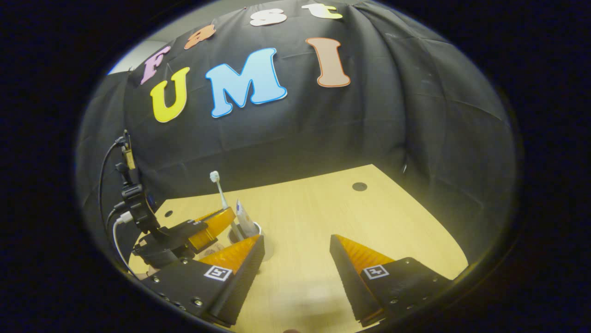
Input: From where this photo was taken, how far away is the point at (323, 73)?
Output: Around 0.463 meters.
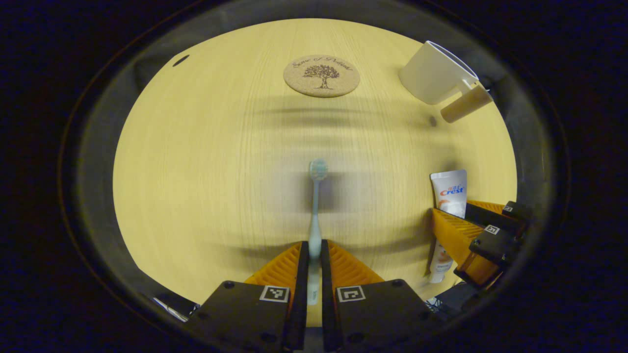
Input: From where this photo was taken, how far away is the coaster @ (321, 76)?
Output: Around 0.145 meters.
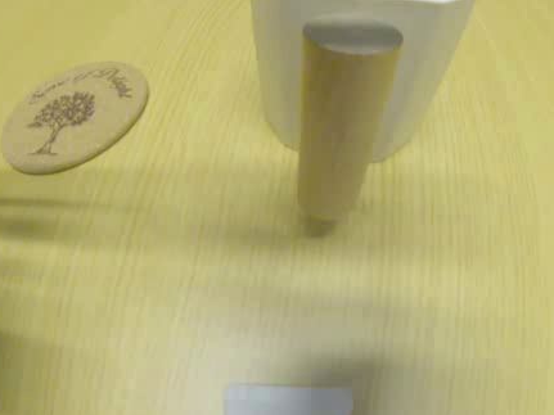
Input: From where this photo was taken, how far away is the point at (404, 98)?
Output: Around 0.149 meters.
